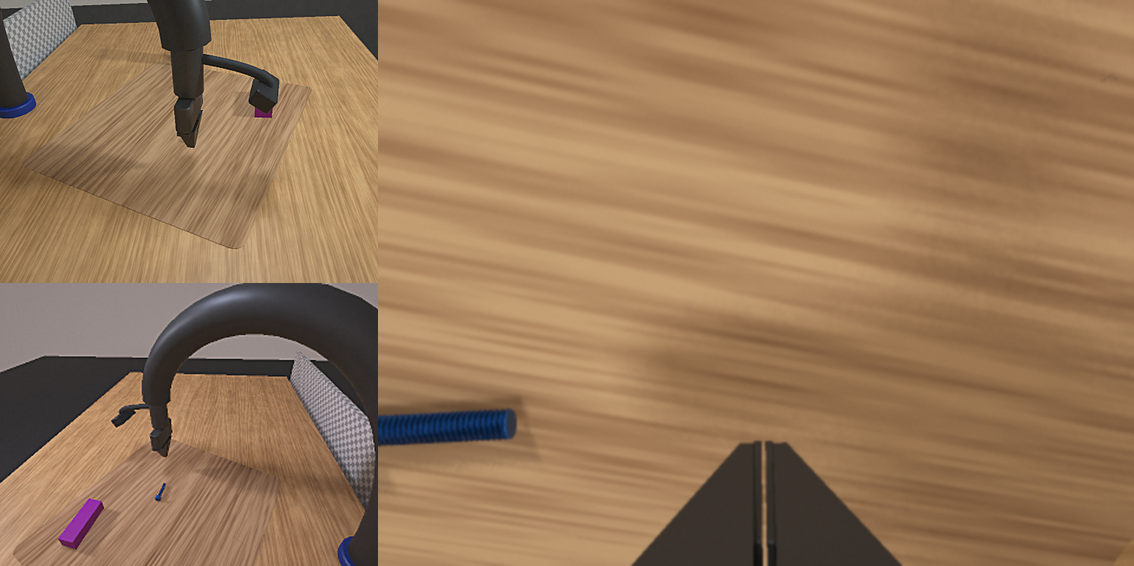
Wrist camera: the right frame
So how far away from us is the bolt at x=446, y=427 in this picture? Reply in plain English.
The bolt at x=446, y=427 sits 18.2cm from the camera.

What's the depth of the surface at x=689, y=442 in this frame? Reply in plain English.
The z-distance from the camera to the surface at x=689, y=442 is 19.9cm.

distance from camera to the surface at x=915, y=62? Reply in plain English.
The surface at x=915, y=62 sits 14.5cm from the camera.

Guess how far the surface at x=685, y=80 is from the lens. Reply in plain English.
The surface at x=685, y=80 appears at a camera distance of 14.7cm.

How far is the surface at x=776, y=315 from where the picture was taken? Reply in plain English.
In camera coordinates, the surface at x=776, y=315 has a depth of 17.7cm.

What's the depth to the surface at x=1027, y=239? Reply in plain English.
In this image, the depth of the surface at x=1027, y=239 is roughly 16.6cm.

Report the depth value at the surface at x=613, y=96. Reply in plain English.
From the lens, the surface at x=613, y=96 is about 14.9cm away.

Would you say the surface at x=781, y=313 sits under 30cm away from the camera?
yes

